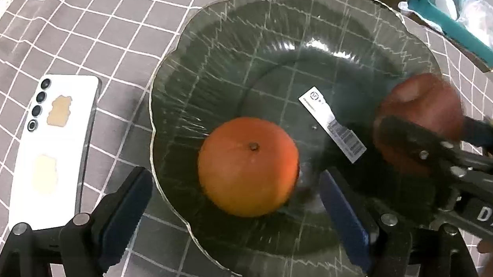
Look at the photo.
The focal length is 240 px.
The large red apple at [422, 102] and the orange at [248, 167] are 10.9 cm apart.
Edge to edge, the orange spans 6.0 cm.
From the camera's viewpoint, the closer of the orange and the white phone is the orange.
